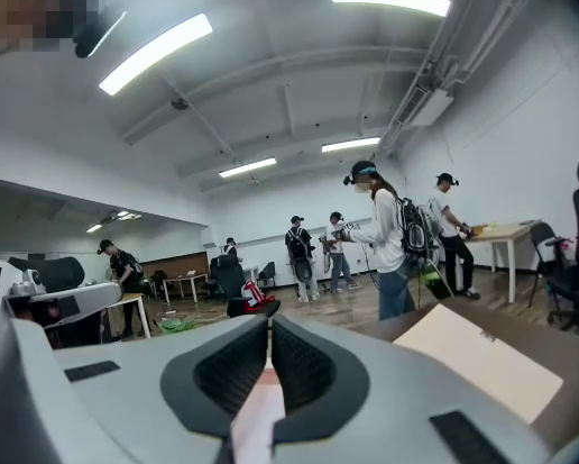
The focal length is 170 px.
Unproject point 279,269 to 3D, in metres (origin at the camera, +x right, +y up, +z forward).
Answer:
(-0.246, -0.992, 4.469)

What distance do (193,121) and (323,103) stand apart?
2.330 metres

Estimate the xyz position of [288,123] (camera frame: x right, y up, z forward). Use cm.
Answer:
(2.6, 212.9, 300.2)

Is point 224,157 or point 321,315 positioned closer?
point 321,315

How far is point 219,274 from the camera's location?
184.5 centimetres

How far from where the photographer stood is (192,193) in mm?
3973

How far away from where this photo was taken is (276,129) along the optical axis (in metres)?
3.108

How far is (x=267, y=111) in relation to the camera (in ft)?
8.582

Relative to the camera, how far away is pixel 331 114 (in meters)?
2.900

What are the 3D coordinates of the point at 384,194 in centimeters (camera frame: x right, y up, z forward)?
(66.8, 25.7, 111.7)

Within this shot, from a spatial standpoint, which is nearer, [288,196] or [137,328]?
[137,328]

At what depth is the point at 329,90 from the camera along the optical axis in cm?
233.6

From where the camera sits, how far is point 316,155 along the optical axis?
407.1 cm

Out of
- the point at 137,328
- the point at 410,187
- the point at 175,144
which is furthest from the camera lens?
the point at 410,187

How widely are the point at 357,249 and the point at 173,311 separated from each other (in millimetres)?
4772

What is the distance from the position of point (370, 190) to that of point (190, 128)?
311.6 cm

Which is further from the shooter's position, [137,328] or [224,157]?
[224,157]

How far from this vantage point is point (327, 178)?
4392 millimetres

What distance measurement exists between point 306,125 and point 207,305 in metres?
4.698

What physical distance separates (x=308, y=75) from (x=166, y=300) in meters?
6.253

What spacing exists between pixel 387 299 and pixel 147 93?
144.72 inches

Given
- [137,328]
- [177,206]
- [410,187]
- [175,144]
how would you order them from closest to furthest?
1. [137,328]
2. [175,144]
3. [177,206]
4. [410,187]

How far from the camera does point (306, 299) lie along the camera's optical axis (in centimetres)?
319.2
